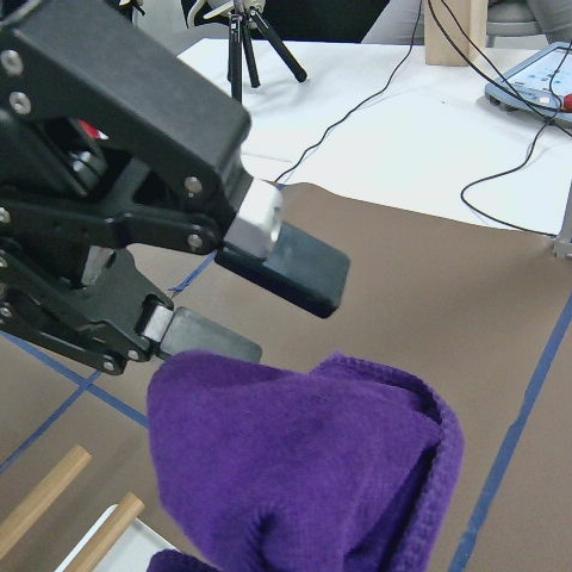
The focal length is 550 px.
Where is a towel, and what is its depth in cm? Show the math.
Position in the image: (323, 470)
Edges: (154, 461), (460, 461)
Size in the image = 460 - 154 = 306 px
Actual size ≈ 8.9 cm
Depth = focal length × actual size / size in the image = 550 × 8.9 / 306 = 16.0 cm
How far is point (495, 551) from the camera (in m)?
0.400
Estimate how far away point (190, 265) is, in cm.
72.5
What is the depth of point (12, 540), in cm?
35.8
